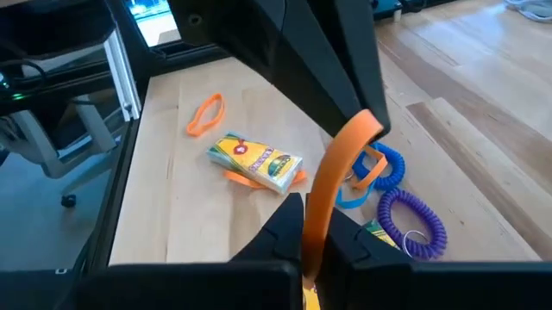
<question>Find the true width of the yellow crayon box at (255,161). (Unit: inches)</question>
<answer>Roughly 1.5 inches.</answer>
